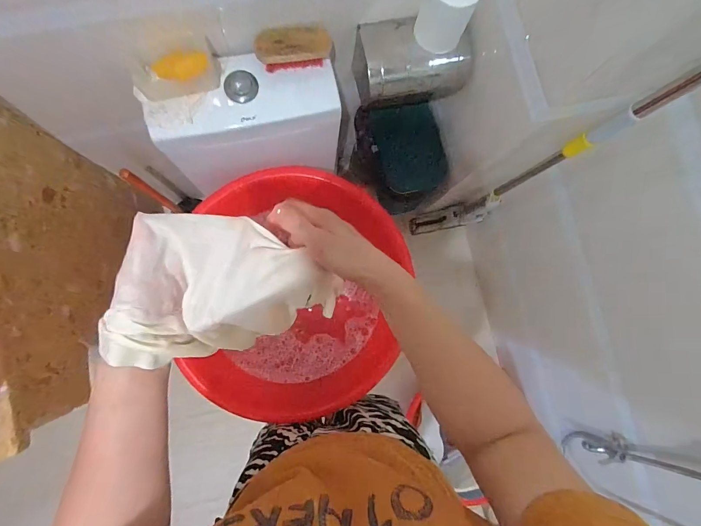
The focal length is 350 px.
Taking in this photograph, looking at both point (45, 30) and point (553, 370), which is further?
point (553, 370)

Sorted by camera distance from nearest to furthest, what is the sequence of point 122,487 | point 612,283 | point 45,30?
point 122,487 < point 45,30 < point 612,283

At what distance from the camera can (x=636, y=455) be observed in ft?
2.721

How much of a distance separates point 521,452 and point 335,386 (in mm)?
519

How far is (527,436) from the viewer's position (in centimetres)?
32.3

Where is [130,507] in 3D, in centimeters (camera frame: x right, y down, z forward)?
(-18.3, 20.4, 29.1)

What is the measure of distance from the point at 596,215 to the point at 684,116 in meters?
0.272

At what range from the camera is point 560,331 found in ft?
3.445

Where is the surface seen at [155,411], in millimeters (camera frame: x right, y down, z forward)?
(-175, 133, 313)

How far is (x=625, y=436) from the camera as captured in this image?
33.66 inches

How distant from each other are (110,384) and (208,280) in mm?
112

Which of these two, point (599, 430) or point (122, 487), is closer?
point (122, 487)

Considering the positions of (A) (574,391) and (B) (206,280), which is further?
(A) (574,391)

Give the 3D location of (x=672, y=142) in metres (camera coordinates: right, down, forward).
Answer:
(0.557, -0.209, 0.617)

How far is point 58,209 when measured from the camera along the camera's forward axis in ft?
2.378

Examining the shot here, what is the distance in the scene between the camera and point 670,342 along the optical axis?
707 mm

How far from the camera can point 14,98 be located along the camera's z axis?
0.652m

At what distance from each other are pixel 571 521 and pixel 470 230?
1.249 m

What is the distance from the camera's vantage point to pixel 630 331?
0.801 m

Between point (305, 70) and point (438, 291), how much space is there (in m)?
1.105

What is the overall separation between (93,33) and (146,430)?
73.8 cm

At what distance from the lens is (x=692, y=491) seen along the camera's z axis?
0.740 meters

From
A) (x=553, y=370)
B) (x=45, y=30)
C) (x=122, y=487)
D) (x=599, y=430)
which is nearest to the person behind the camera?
(x=122, y=487)
